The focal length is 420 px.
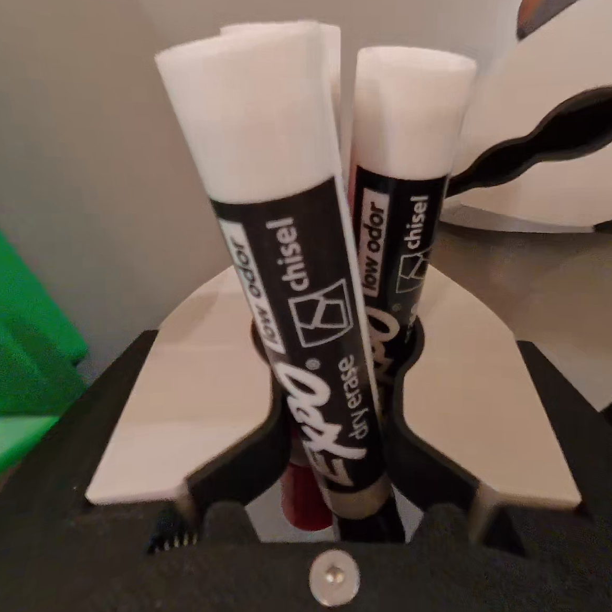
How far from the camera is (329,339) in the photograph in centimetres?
6.3

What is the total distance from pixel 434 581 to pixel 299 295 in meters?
0.039

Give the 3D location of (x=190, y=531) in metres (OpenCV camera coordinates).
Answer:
(-0.017, 0.035, 0.069)

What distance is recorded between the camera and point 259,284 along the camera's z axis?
5.9cm

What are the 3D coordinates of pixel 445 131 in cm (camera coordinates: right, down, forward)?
(2.2, -2.7, 6.1)

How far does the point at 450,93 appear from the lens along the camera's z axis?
5.8cm

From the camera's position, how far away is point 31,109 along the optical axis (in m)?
0.151

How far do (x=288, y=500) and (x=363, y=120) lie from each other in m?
0.095

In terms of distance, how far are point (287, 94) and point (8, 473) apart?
158 millimetres

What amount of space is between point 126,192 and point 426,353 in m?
0.121

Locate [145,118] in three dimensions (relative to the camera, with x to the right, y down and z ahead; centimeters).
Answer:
(-5.6, -6.8, 15.4)

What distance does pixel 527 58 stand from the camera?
11.1 cm

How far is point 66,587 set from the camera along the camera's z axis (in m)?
0.057

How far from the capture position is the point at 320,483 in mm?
87

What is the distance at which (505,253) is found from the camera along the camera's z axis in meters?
0.166

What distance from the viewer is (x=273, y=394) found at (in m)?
0.078
